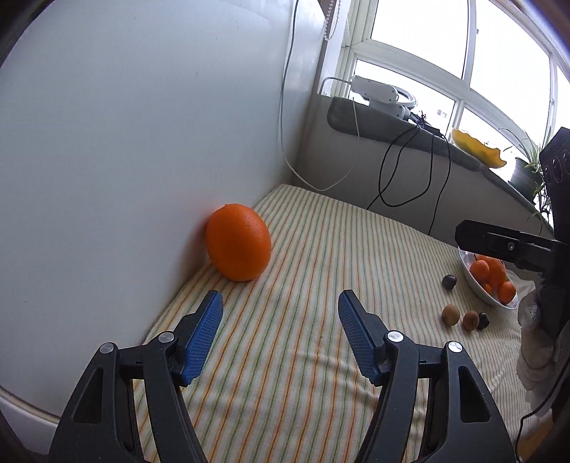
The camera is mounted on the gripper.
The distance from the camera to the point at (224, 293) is 19.6 centimetres.
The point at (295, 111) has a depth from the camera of 36.4 centimetres.
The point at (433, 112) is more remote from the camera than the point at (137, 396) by 78.7 centimetres.
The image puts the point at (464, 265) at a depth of 25.6 centimetres.
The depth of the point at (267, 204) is 34.0 centimetres.
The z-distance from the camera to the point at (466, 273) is 26.2 centimetres.
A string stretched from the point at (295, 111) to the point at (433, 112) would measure 111.9 centimetres.
